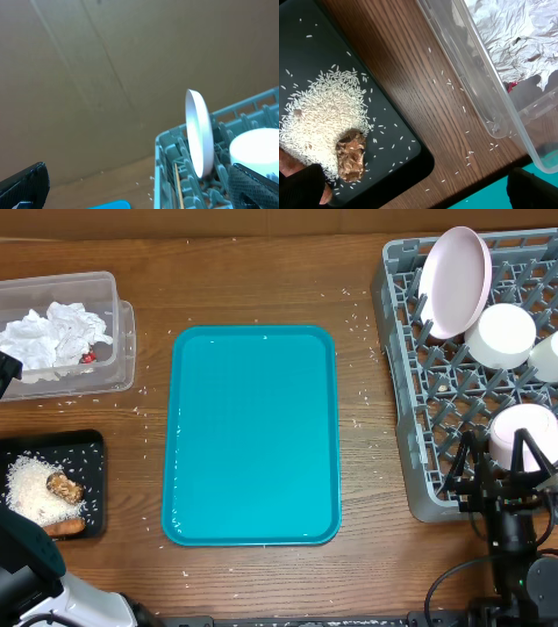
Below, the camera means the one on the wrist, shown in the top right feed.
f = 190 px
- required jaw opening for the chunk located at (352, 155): 34mm.
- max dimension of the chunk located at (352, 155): 71mm.
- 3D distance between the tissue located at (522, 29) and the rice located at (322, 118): 267mm.
